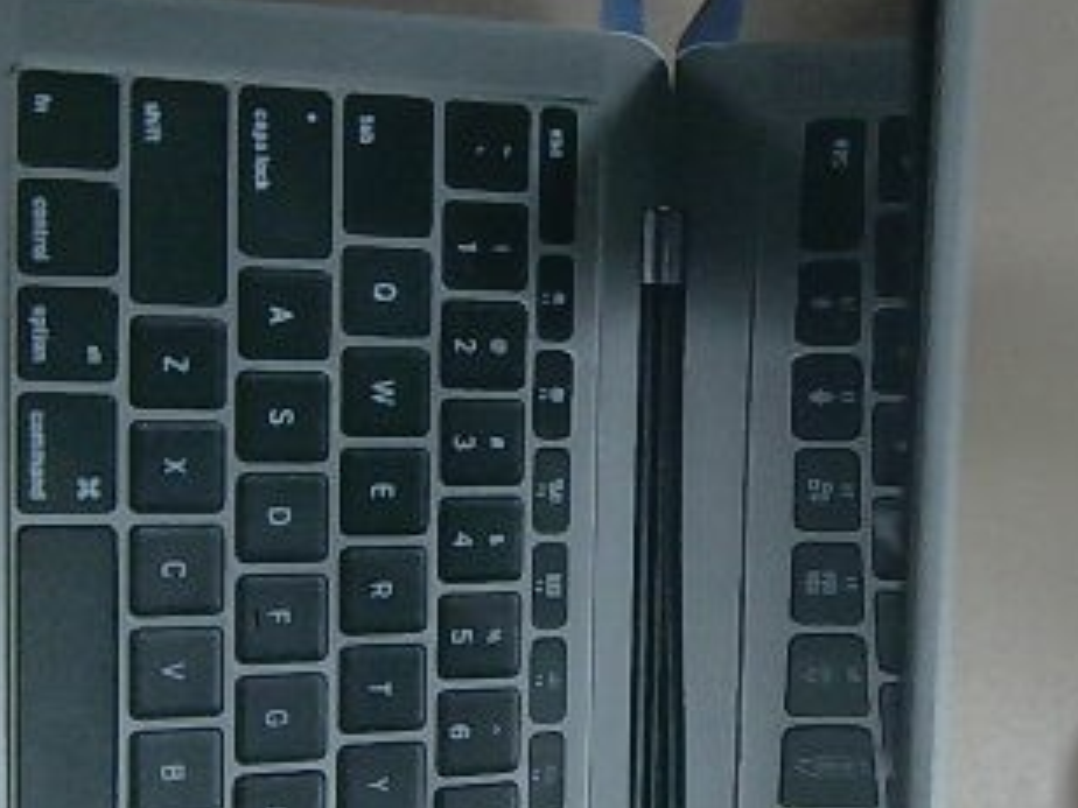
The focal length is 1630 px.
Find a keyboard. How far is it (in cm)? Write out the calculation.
Location: (302, 309)
Edges: (15, 669), (572, 669)
Span in pixels = 572 - 15 = 557 px
Real span ≈ 10.8 cm
Depth = focal length · real span / span in pixels = 1630 · 10.8 / 557 = 31.6 cm
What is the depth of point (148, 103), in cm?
30.6
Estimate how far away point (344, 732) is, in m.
0.328
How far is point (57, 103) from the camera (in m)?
0.300
